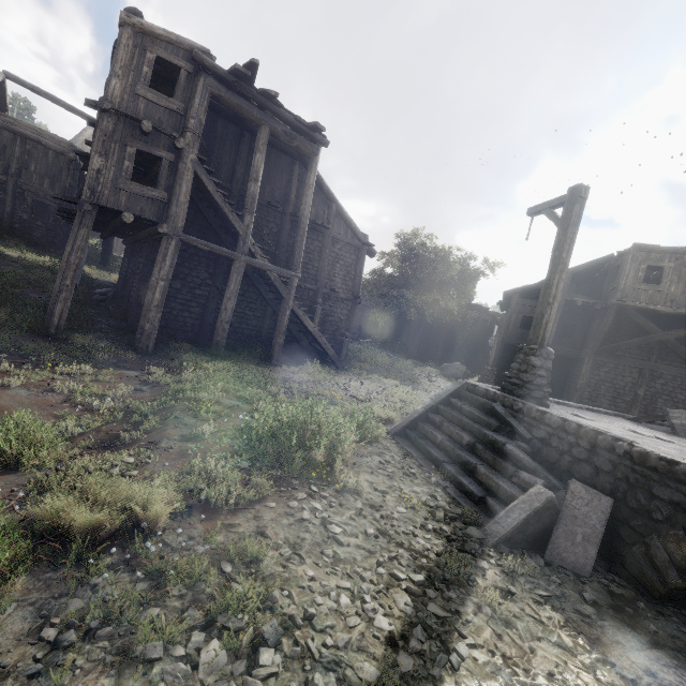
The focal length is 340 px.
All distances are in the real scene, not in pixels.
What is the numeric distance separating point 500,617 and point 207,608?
258cm

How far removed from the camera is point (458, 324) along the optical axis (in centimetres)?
3328

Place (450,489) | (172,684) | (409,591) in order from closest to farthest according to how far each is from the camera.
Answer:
(172,684) < (409,591) < (450,489)

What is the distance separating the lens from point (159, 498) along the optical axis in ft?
10.8

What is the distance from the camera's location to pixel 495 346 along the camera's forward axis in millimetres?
22141

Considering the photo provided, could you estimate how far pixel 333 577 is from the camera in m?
3.15

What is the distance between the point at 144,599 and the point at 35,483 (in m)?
2.80

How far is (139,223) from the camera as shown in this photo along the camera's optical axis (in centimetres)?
1165

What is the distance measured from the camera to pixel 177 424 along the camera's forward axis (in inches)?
236

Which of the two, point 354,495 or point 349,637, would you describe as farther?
point 354,495

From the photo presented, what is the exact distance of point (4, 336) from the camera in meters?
8.66

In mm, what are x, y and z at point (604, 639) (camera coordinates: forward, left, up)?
(3178, -2418, -2746)

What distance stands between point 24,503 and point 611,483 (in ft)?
22.9

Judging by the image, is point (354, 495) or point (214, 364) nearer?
point (354, 495)

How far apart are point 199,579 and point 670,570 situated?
4966 millimetres

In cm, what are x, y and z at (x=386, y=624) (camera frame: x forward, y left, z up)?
(275, -35, -226)

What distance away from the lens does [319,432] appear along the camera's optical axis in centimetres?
573

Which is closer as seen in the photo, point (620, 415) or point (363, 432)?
point (363, 432)

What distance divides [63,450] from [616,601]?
7.37m

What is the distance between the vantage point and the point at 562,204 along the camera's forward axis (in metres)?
7.80

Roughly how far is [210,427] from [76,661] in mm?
3845

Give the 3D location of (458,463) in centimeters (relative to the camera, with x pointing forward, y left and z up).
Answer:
(619, -208, -218)

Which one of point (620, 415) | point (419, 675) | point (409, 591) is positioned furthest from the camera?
point (620, 415)
